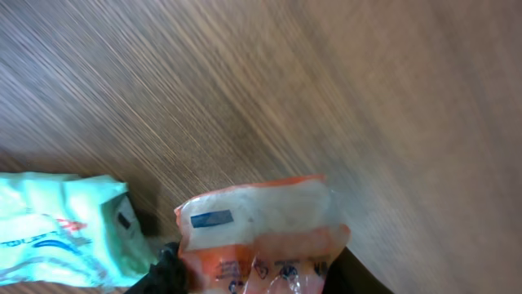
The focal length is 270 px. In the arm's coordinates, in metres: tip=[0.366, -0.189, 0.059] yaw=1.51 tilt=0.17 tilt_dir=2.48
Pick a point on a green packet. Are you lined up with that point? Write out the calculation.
Green packet: pixel (73, 243)
Spot straight below the gripper: (249, 164)
Error right in the picture ≈ -0.092 m
Error up in the picture ≈ -0.029 m
Picture right, in the arm's axes = (cos(yaw), sin(yaw)) = (cos(1.51), sin(1.51)) = (0.061, 0.998)
Picture up, in the arm's axes = (-sin(yaw), cos(yaw)) = (-0.998, 0.061)
Move = error right × picture right + error up × picture up = -0.092 × (0.061, 0.998) + (-0.029) × (-0.998, 0.061) = (0.023, -0.094) m
Target = tip + move = (0.366, -0.189) + (0.023, -0.094) = (0.389, -0.283) m
Length of the move = √(0.023² + (-0.094)²) = 0.097 m
Lined up (within 0.02 m)? 0.097 ≥ 0.02, so no
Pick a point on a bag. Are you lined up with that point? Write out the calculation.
Bag: pixel (265, 231)
Spot straight below the gripper: (249, 164)
Error right in the picture ≈ 0.000 m
Error up in the picture ≈ 0.019 m, after correcting for the viewing angle (in raw pixels, the point is below the landing spot)
Picture right, in the arm's axes = (cos(yaw), sin(yaw)) = (cos(1.51), sin(1.51)) = (0.061, 0.998)
Picture up, in the arm's axes = (-sin(yaw), cos(yaw)) = (-0.998, 0.061)
Move = error right × picture right + error up × picture up = 0.000 × (0.061, 0.998) + 0.019 × (-0.998, 0.061) = (-0.019, 0.001) m
Target = tip + move = (0.366, -0.189) + (-0.019, 0.001) = (0.347, -0.188) m
Length of the move = √((-0.019)² + 0.001²) = 0.019 m
Lined up (within 0.02 m)? 0.019 < 0.02, so yes
